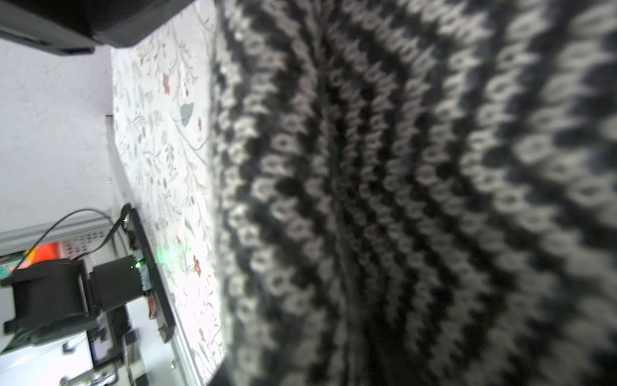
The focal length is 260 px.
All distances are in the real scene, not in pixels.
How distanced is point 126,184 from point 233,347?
523 mm

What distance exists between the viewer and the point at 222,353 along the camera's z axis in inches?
9.70

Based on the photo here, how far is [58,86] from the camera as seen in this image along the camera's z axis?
1.477 feet

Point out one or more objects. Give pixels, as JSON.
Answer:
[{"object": "knit", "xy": [428, 152]}]

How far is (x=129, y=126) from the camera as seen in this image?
37.8cm

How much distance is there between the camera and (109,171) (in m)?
0.619

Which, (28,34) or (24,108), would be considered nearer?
(28,34)

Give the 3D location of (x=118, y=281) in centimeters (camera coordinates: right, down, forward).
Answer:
(-25.7, 11.0, 36.0)

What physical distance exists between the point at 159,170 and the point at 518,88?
329mm

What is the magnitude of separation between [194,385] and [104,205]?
55.6cm

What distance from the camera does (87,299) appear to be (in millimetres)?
339

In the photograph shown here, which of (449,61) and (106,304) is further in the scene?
(106,304)

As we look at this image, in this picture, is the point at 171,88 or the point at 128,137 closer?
the point at 171,88

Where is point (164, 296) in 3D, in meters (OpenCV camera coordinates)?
(-0.198, 0.131, 0.365)

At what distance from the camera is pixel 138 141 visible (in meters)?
0.349

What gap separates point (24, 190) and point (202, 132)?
0.615 m

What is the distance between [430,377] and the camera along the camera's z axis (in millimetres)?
79

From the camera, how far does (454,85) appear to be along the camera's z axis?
0.172 ft
